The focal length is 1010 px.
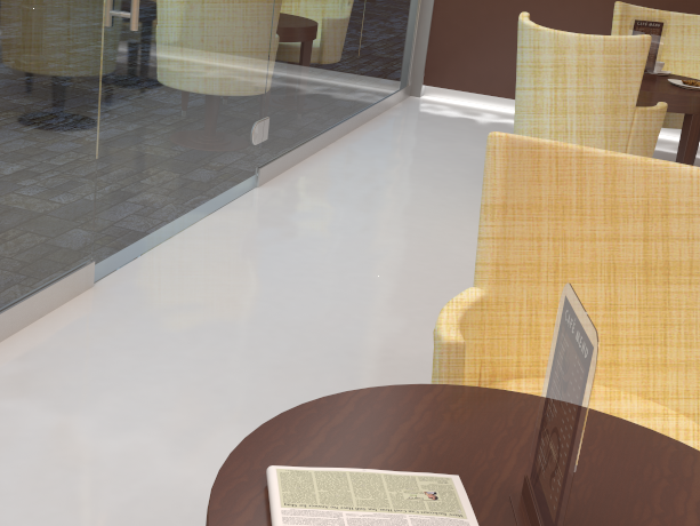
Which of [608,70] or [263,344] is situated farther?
[608,70]

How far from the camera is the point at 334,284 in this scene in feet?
13.3

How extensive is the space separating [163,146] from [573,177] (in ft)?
7.18

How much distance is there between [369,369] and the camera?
3.38 m

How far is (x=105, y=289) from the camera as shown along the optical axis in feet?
12.2

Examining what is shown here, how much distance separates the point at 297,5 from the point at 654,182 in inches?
130

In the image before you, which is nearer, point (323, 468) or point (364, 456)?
point (323, 468)

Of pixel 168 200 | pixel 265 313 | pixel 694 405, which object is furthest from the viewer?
pixel 168 200

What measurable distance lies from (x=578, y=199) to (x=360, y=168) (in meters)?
3.57

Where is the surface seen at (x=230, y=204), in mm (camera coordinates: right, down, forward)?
(-583, -286, 4891)

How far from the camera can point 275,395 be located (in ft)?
10.3

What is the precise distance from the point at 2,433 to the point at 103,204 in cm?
119

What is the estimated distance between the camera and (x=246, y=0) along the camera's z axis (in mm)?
4551

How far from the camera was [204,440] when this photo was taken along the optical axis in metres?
2.82

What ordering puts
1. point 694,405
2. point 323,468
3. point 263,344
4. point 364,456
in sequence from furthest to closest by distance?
point 263,344 → point 694,405 → point 364,456 → point 323,468

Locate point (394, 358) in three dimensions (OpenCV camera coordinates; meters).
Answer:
(0.15, 0.32, 3.48)

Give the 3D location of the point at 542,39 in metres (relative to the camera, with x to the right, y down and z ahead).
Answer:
(0.90, -1.05, 4.78)

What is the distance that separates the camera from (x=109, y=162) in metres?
3.65

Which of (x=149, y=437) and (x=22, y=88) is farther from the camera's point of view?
(x=22, y=88)

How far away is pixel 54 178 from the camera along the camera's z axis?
3.32m

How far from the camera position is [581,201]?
7.57 feet

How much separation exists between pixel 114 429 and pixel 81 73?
4.08ft

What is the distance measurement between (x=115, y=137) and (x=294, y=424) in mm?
2319
